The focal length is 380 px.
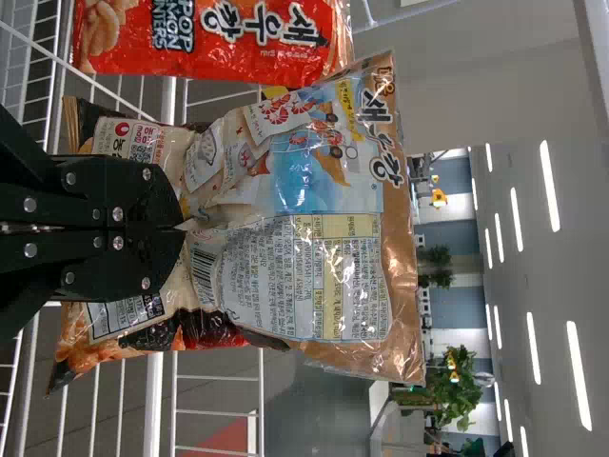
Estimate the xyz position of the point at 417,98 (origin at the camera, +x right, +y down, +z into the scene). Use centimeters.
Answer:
(42.4, -50.1, 146.1)

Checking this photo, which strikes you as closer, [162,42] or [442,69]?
[162,42]

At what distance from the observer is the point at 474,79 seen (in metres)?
1.352

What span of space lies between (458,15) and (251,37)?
1.323 m

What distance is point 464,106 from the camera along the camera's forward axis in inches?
59.54

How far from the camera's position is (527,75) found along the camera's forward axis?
4.375ft

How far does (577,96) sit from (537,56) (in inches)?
14.25

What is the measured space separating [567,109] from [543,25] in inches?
18.81

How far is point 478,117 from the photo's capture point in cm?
159.0

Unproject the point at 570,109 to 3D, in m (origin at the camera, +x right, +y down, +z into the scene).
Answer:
(1.088, -0.489, 1.544)

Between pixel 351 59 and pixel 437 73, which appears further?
pixel 437 73

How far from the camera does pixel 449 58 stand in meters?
1.317

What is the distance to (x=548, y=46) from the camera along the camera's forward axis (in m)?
1.209

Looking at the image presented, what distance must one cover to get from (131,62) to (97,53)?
0.023m

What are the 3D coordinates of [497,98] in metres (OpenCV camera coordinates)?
(0.738, -0.502, 1.459)

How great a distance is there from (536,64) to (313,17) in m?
1.321

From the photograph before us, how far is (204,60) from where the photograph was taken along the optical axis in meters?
0.287

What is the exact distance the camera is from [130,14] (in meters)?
0.268

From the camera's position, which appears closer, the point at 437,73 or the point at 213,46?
the point at 213,46

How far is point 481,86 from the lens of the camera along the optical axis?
1.387 m

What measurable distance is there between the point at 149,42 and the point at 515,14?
1.399 metres
